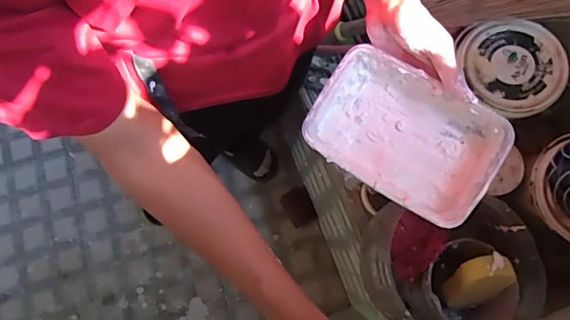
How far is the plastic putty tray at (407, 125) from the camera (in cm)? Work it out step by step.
Opposite edges: (323, 88), (491, 182)
True span ≈ 18.5 cm
Apparent span = √((491 - 323)² + (182 - 88)²) = 193 px
Focal length ≈ 440 px
Depth = focal length · true span / apparent span = 440 · 18.5 / 193 = 42.2 cm
